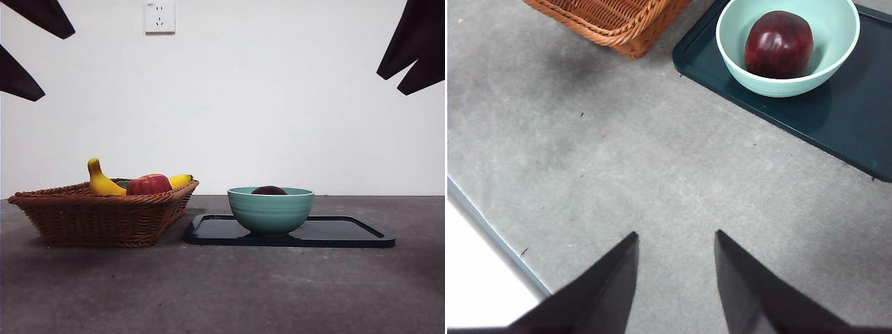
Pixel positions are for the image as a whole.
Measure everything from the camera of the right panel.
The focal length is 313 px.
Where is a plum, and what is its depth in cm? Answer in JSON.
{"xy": [778, 43], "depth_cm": 27.3}
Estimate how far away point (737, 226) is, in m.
0.28
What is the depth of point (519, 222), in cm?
32.5
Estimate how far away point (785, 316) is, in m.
0.07
